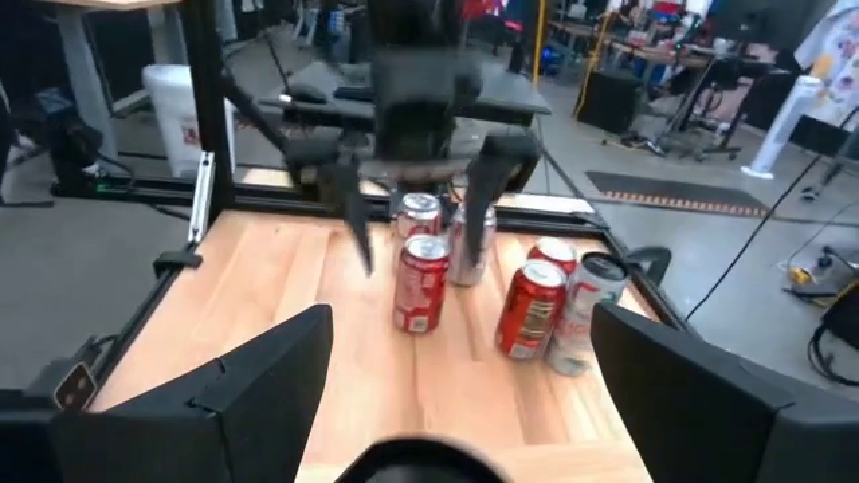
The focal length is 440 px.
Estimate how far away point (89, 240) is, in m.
2.00
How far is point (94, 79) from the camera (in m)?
2.17
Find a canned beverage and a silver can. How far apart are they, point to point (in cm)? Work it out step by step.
Canned beverage: at (538, 286), depth ≈ 50.3 cm
Silver can: at (600, 277), depth ≈ 47.6 cm
Difference across the image ≈ 6.2 cm
Depth difference = 50.3 - 47.6 = 2.7 cm
Total distance = √(difference across the image² + depth difference²) = √(6.2² + 2.7²) = 6.8 cm
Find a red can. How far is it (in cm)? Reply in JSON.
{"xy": [553, 250], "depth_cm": 56.7}
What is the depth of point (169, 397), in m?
0.06
